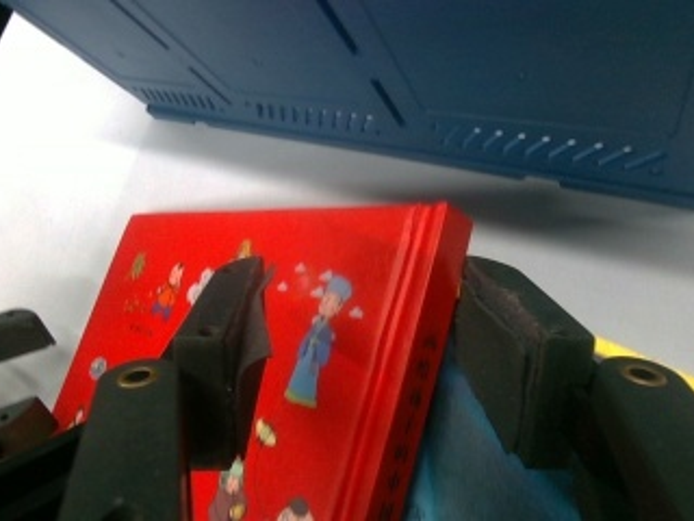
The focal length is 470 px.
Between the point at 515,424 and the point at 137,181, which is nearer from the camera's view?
the point at 515,424

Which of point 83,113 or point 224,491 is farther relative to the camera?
point 83,113

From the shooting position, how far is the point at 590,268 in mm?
138

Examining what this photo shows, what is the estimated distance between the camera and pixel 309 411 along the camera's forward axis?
109 millimetres

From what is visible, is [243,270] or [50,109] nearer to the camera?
[243,270]

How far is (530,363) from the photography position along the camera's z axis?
2.82 inches

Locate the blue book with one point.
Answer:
[469,456]

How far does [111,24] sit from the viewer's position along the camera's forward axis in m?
0.17

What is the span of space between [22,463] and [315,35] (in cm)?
11.2

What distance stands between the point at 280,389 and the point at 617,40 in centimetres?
10.2

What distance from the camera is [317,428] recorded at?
0.11m

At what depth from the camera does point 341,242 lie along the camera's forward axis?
0.12 meters

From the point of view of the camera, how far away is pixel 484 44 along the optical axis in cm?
10.2

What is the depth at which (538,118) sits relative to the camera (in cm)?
12.1

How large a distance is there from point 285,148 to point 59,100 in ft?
0.69

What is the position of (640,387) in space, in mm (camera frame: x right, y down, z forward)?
(39, 17, 65)

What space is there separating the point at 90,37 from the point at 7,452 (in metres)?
0.17

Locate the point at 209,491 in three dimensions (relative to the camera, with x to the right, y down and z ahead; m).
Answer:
(-0.036, 0.060, 0.121)
